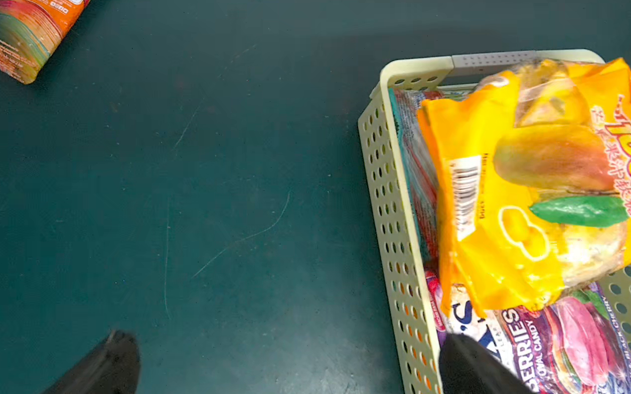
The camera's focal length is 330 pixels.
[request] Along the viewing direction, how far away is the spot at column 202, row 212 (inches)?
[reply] 11.3 in
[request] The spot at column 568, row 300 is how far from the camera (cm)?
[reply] 26.6 cm
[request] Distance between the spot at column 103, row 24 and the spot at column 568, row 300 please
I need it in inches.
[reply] 17.5 in
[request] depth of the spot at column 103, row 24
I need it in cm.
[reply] 28.8 cm
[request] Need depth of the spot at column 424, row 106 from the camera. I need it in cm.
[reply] 22.8 cm
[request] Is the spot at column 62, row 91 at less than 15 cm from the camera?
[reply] nope
